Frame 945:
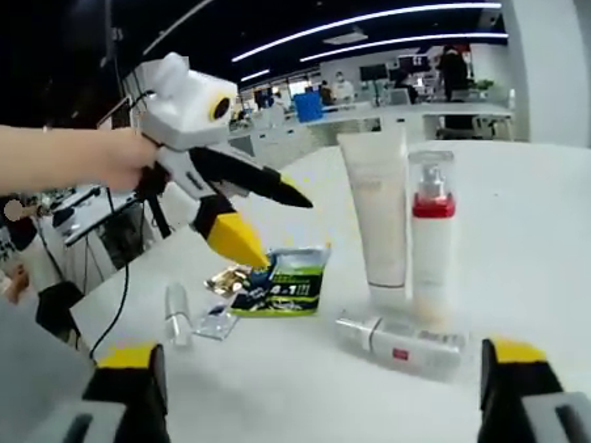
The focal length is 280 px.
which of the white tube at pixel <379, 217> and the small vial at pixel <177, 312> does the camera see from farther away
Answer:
the small vial
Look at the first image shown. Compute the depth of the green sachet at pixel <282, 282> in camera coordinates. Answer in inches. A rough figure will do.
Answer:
14 inches
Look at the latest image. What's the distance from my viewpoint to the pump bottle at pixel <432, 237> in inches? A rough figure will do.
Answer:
8 inches
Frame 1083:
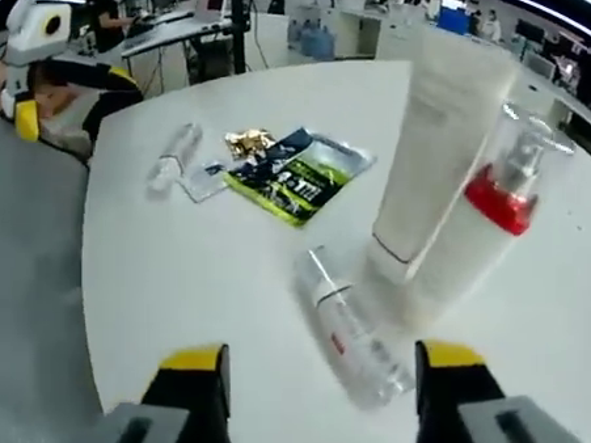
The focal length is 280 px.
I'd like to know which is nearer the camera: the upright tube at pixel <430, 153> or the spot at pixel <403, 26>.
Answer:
the upright tube at pixel <430, 153>
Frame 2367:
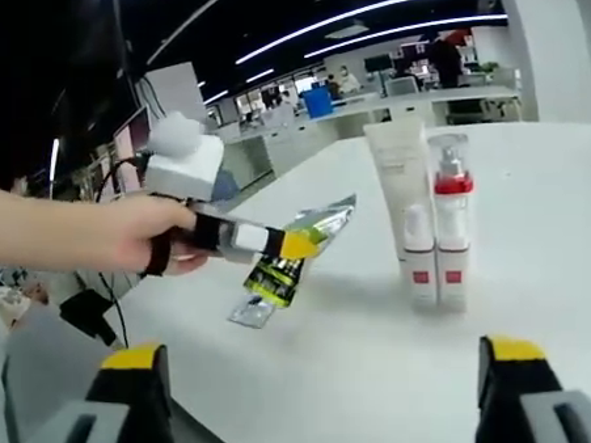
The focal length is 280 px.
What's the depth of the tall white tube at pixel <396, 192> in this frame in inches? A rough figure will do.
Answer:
10 inches
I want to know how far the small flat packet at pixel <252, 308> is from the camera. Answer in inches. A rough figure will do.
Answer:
14 inches
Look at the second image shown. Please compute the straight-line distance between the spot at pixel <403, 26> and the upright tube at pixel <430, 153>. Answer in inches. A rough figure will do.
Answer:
113 inches
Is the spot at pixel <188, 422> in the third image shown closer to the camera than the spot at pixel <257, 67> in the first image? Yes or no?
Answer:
yes
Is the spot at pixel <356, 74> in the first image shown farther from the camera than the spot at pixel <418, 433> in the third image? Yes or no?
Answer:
yes
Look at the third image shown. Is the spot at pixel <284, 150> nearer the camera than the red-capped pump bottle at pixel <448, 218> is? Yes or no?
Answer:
no
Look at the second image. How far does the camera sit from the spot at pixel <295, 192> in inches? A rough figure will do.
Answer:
11 inches
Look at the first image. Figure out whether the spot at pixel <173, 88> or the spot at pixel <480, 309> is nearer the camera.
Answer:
the spot at pixel <173, 88>
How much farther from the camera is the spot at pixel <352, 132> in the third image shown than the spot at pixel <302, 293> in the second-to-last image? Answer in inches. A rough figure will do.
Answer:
115 inches
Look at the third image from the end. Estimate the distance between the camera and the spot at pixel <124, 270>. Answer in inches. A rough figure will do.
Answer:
21 inches
